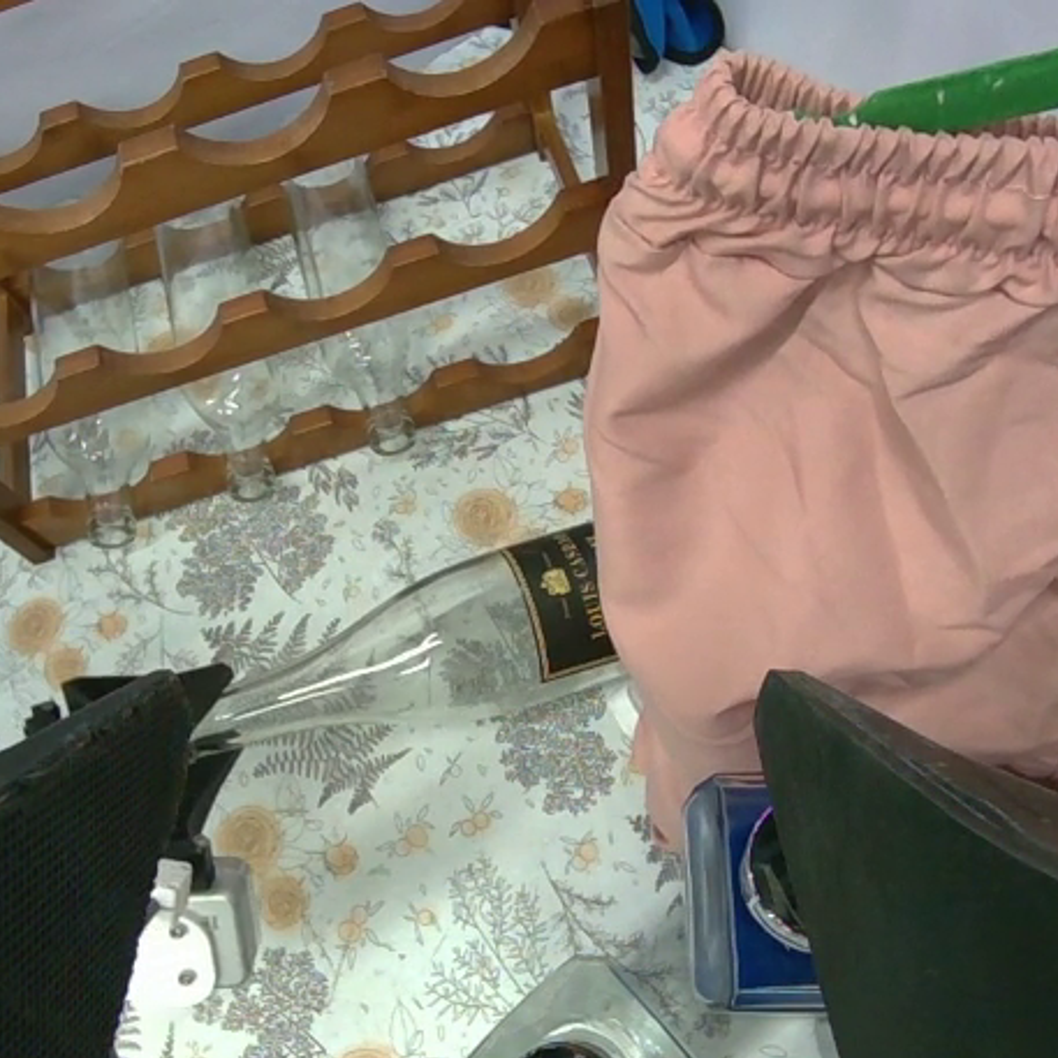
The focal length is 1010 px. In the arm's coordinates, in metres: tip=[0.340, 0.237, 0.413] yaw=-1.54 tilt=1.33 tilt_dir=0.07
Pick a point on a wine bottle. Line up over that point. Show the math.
Wine bottle: at (482, 642)
Where the gripper would land: (625, 945)
Offset right in the image ≈ -0.056 m
Offset up in the image ≈ 0.135 m
Image right, in the arm's axes = (cos(yaw), sin(yaw)) = (cos(-1.54), sin(-1.54)) = (0.031, -1.000)
Image up, in the arm's axes = (-sin(yaw), cos(yaw)) = (1.000, 0.031)
Move = offset right × image right + offset up × image up = -0.056 × (0.031, -1.000) + 0.135 × (1.000, 0.031) = (0.133, 0.060) m
New position = tip + move = (0.340, 0.237) + (0.133, 0.060) = (0.473, 0.297) m
Length of the move = √(0.133² + 0.060²) = 0.146 m
Lined up to begin with (within 0.02 m)? 0.146 ≥ 0.02, so no
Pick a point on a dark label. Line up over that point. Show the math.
Dark label: at (549, 561)
Where the gripper would land: (625, 945)
Offset right in the image ≈ -0.021 m
Offset up in the image ≈ 0.172 m
Image right, in the arm's axes = (cos(yaw), sin(yaw)) = (cos(-1.54), sin(-1.54)) = (0.031, -1.000)
Image up, in the arm's axes = (-sin(yaw), cos(yaw)) = (1.000, 0.031)
Move = offset right × image right + offset up × image up = -0.021 × (0.031, -1.000) + 0.172 × (1.000, 0.031) = (0.171, 0.026) m
New position = tip + move = (0.340, 0.237) + (0.171, 0.026) = (0.511, 0.263) m
Length of the move = √(0.171² + 0.026²) = 0.173 m
Lined up to begin with (within 0.02 m)? 0.173 ≥ 0.02, so no
